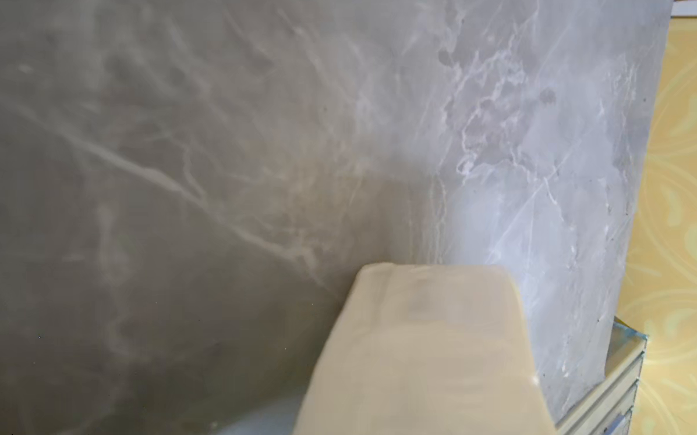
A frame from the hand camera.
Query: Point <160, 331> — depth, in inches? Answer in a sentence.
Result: The distance between the lens and point <160, 331> is 3.9 in.
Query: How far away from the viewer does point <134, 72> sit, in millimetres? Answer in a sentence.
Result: The distance between the lens and point <134, 72> is 87 mm.
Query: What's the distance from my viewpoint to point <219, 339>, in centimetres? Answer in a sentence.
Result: From where the picture was taken, point <219, 339> is about 10.7 cm away.
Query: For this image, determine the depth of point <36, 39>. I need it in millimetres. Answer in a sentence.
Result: Point <36, 39> is at a depth of 79 mm.
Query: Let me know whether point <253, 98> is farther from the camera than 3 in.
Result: yes
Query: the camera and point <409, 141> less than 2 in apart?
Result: no
